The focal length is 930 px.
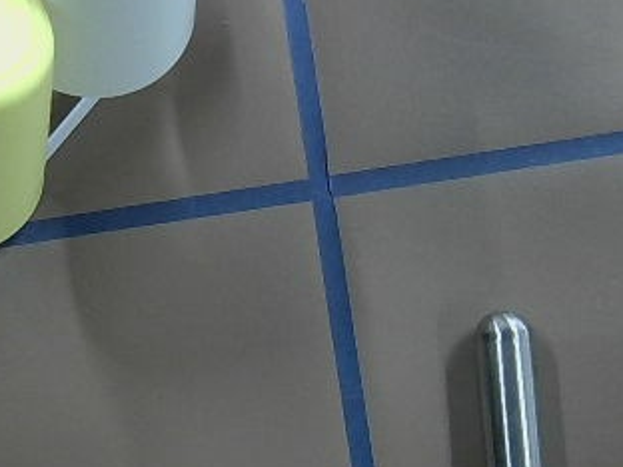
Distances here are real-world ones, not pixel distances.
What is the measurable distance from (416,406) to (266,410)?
65 mm

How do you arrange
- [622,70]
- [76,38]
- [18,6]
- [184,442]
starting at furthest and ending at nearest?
[622,70], [184,442], [76,38], [18,6]

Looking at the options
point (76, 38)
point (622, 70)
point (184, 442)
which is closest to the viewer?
point (76, 38)

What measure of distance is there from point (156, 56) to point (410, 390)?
18.3 centimetres

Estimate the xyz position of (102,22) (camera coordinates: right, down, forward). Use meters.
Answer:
(-0.064, -0.065, 0.288)

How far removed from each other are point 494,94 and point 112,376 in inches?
8.15

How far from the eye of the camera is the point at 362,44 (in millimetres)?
418

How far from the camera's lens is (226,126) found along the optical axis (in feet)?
1.351

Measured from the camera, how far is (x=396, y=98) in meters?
0.417

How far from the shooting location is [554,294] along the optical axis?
412mm

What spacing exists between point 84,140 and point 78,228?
39 mm

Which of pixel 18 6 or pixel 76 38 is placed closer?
pixel 18 6

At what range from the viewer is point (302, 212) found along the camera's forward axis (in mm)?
410

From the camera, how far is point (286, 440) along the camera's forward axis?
399 millimetres

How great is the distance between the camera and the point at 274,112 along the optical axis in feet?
1.357

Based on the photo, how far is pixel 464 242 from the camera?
0.412 m

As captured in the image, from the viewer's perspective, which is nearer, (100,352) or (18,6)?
(18,6)

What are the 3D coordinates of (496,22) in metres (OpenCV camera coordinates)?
(0.080, -0.091, 0.422)

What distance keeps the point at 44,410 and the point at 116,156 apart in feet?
0.381

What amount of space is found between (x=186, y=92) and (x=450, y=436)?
189mm

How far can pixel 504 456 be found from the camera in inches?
15.32

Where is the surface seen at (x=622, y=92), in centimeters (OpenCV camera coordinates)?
(13.4, -6.0, 42.2)

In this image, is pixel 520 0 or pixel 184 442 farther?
pixel 520 0
